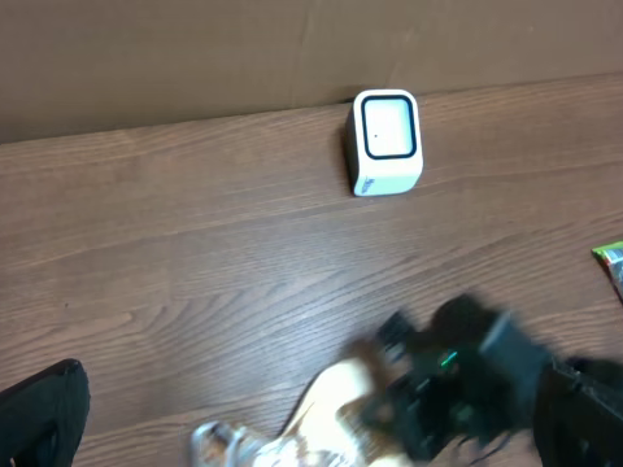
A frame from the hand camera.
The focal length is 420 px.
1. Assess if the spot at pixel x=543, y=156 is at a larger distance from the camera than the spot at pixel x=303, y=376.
Yes
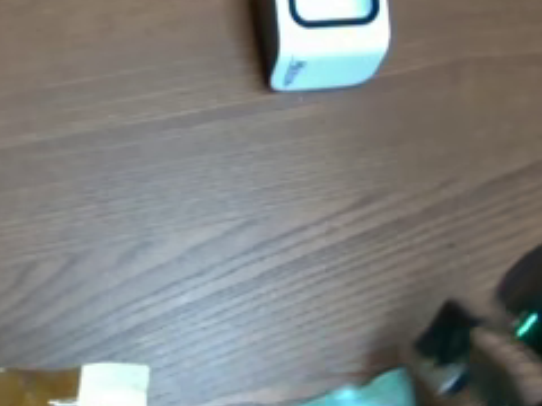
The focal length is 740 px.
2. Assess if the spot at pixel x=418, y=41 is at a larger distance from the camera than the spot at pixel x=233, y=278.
Yes
